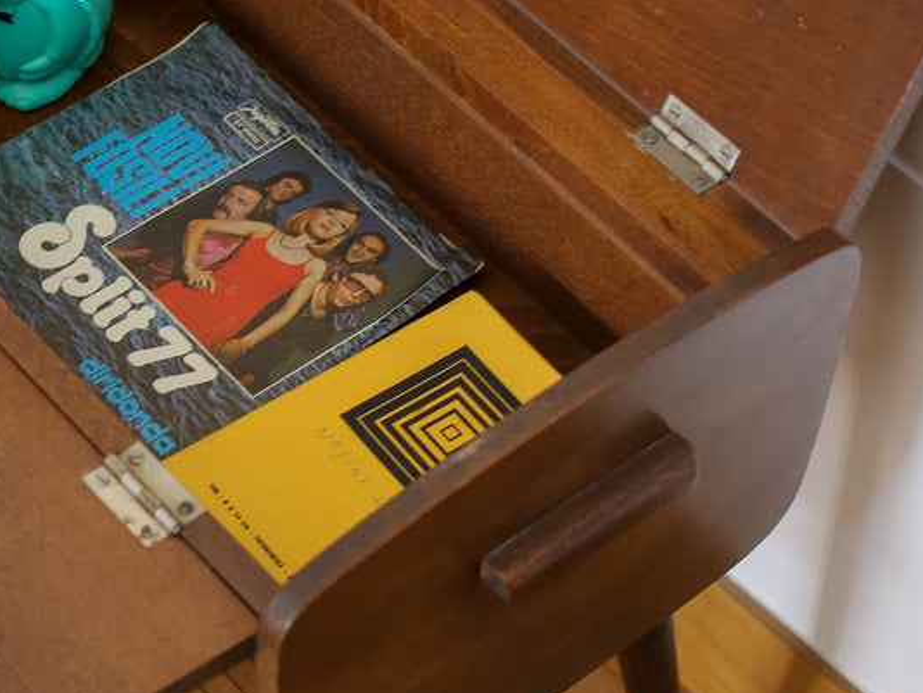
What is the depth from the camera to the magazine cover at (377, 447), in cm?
97.7
